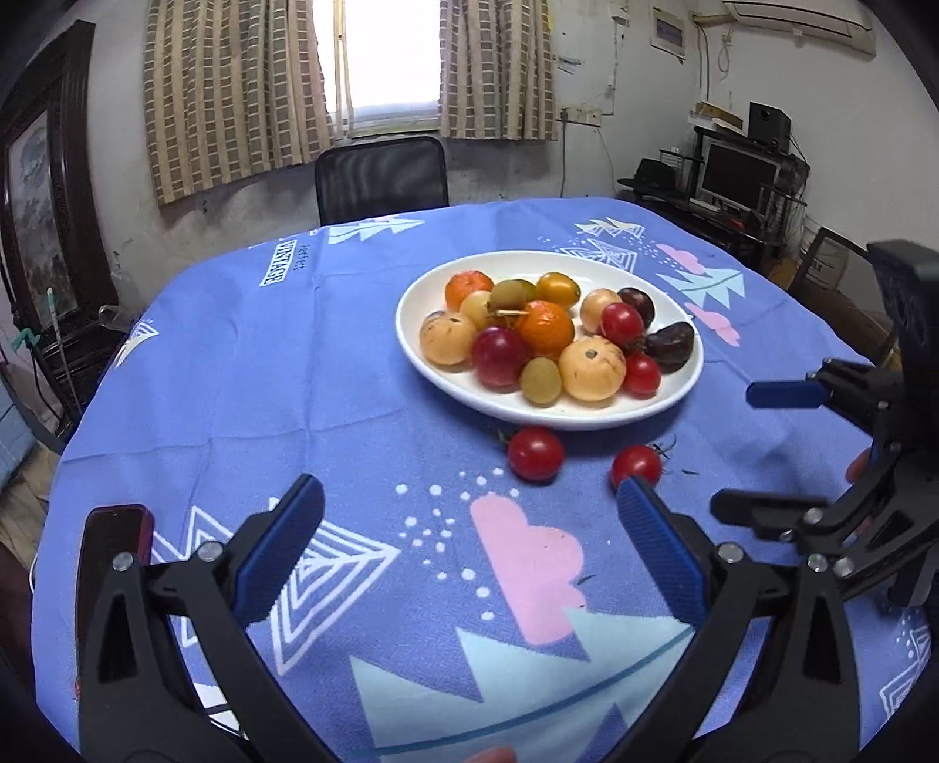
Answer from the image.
Operator: How broad is the tomato at (536, 454)?
Options: 32 millimeters | 20 millimeters
Robot: 32 millimeters
Operator: How far is the white plate at (422, 297) from where the picture was taken?
Options: 34 millimeters | 150 millimeters | 72 millimeters | 314 millimeters
Robot: 314 millimeters
